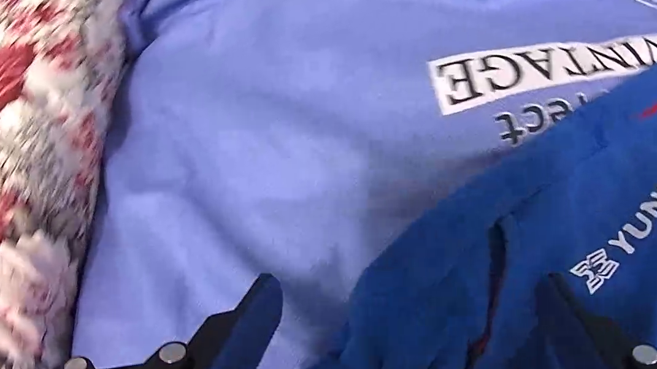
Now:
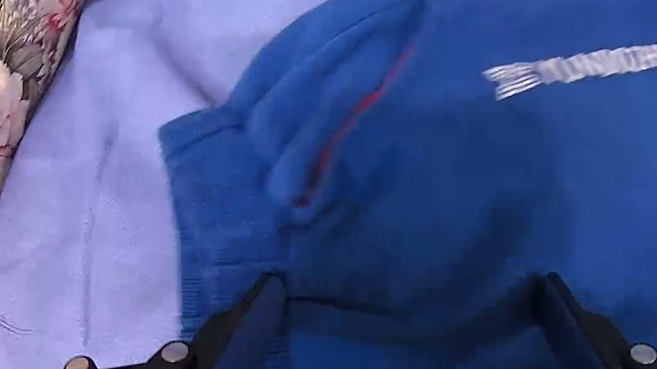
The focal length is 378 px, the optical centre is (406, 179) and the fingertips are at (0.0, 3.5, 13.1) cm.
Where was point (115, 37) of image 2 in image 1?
[155, 204]
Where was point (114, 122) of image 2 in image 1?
[178, 288]
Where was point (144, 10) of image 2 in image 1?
[174, 166]
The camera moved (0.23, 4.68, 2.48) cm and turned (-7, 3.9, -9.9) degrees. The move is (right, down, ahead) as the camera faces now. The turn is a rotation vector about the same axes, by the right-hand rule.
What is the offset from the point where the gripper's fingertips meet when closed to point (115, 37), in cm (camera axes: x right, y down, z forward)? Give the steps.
Same point in image 1: (155, 204)
Lens distortion: too large to triangulate
Estimated depth ≈ 17.2 cm
Right of the camera ≈ -18.3 cm
Down from the camera ≈ -8.9 cm
From the fingertips = (right, down, depth) − fingertips = (-18.3, -8.9, 17.2) − (0.0, 3.5, 13.1) = (-18.3, -12.4, 4.1) cm
Between the fingers? no
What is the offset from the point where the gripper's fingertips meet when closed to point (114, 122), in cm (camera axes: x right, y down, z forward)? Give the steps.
Same point in image 1: (178, 288)
Lens distortion: too large to triangulate
Estimated depth ≈ 15.6 cm
Right of the camera ≈ -15.6 cm
Down from the camera ≈ -3.0 cm
From the fingertips = (right, down, depth) − fingertips = (-15.6, -3.0, 15.6) − (0.0, 3.5, 13.1) = (-15.6, -6.5, 2.5) cm
Between the fingers? no
